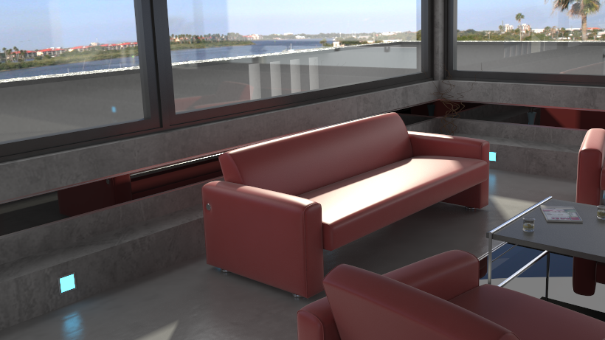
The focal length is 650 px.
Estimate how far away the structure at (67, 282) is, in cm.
439.3
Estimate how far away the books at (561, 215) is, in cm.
459.0
